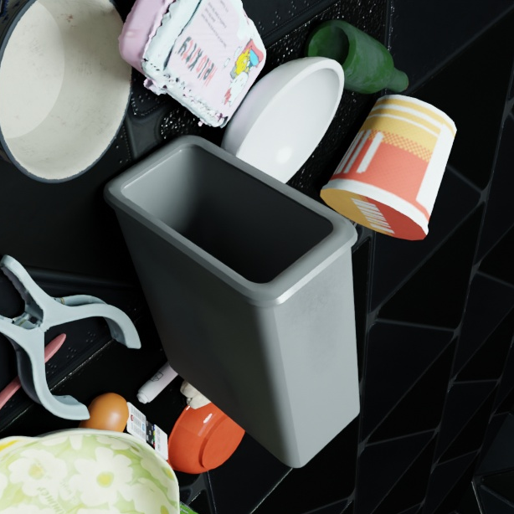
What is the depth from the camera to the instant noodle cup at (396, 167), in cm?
84.7
